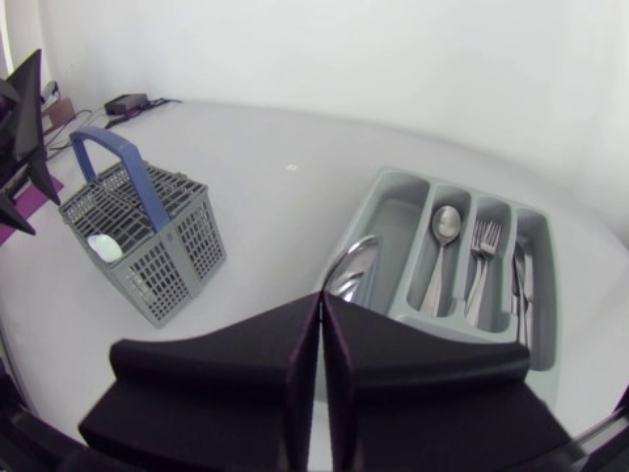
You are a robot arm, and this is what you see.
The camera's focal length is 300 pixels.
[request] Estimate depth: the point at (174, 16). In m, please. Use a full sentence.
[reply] Measured from the camera, the point at (174, 16) is 0.739 m away.
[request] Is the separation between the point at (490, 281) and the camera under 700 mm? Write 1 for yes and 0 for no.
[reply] 1
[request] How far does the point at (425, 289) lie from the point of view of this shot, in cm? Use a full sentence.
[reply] The distance between the lens and the point at (425, 289) is 34.6 cm.
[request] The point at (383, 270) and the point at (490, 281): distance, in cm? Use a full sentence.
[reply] The distance of the point at (383, 270) from the point at (490, 281) is about 14.7 cm.
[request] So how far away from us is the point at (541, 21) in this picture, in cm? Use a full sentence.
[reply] The point at (541, 21) lies at roughly 34.6 cm from the camera.
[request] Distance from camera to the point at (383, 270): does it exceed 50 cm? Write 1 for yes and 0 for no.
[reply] 0
